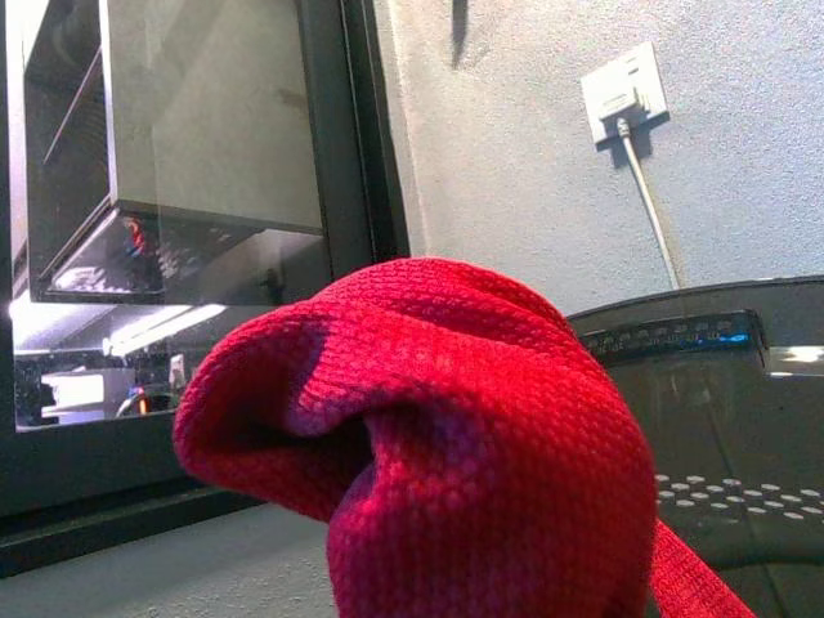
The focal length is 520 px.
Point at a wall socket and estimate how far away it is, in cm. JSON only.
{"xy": [631, 77], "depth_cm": 57.3}
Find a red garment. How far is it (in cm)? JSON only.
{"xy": [419, 479], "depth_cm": 6.3}
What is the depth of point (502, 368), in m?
0.065
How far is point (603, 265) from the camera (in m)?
0.598
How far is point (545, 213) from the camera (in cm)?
65.4
